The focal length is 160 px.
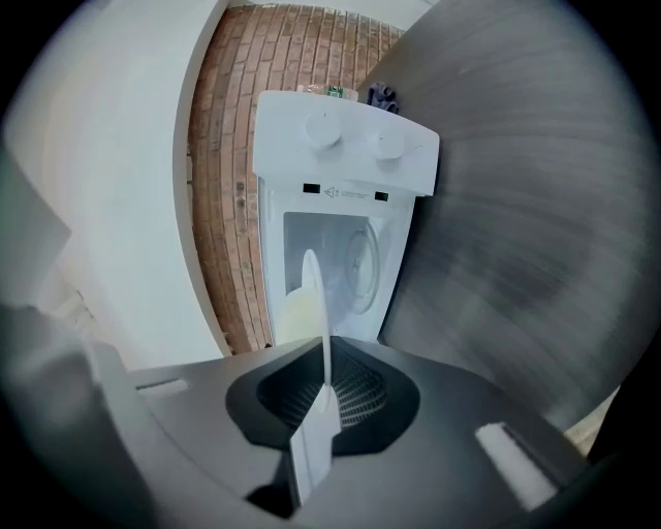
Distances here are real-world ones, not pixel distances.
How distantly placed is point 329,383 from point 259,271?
28.61 inches

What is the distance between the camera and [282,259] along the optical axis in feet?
0.74

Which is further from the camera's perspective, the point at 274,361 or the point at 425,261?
the point at 425,261

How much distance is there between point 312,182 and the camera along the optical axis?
0.19m

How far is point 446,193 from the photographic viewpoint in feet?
0.60

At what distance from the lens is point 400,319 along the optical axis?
286mm

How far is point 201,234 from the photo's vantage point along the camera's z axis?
23.38 inches

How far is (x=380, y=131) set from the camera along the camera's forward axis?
0.469 feet

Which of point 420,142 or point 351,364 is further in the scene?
point 420,142

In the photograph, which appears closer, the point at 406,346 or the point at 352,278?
the point at 406,346

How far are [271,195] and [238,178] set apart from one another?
0.54m

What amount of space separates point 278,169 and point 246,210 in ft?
1.82

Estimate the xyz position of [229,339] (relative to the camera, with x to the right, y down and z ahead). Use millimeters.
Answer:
(-683, 520, 887)

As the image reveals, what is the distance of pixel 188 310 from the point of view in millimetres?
597

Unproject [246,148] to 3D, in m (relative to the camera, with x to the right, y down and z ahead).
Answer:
(-0.336, -0.456, 0.496)

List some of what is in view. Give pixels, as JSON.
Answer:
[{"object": "dish", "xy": [308, 302]}]

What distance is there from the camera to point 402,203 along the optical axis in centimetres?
22.2

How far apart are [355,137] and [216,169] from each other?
661 mm
